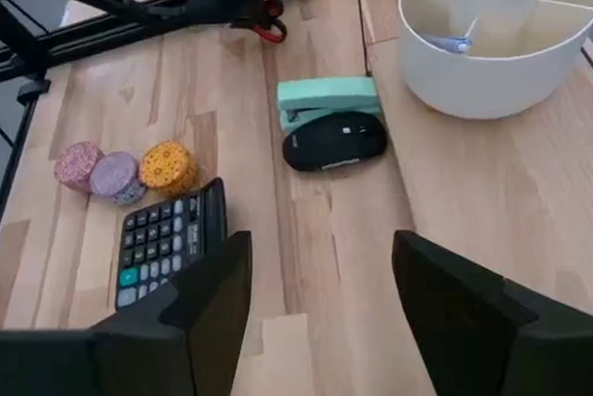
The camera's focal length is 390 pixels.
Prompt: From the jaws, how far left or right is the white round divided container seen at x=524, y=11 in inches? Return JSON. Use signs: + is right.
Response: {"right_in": 6.8}

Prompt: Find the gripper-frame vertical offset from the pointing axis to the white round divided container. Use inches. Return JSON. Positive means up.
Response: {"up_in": 3.0}

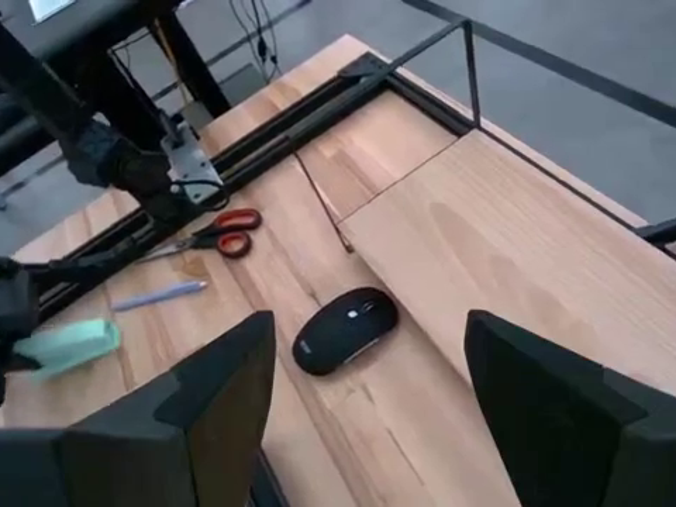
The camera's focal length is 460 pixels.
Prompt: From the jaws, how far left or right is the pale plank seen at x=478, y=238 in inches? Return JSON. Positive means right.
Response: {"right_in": 5.2}

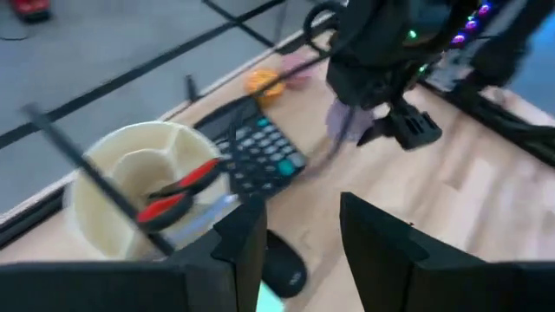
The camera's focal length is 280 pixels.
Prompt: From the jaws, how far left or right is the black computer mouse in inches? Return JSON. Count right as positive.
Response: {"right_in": -0.2}

